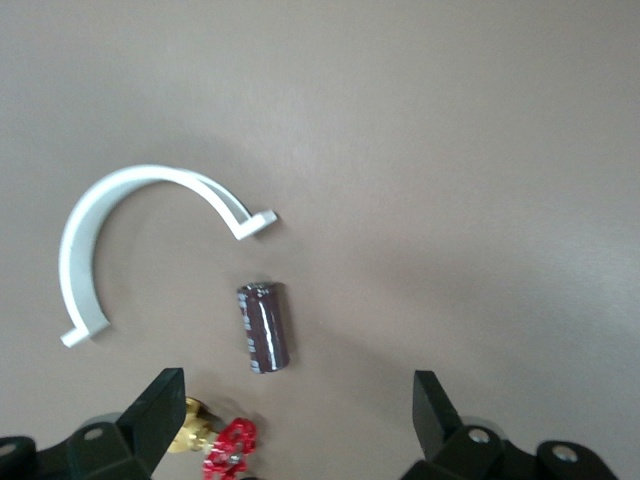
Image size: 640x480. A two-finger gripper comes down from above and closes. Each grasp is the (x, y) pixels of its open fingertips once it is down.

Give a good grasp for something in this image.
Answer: [[109, 171], [129, 205]]

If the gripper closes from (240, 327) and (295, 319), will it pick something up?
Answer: Yes

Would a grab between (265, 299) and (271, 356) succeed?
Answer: No

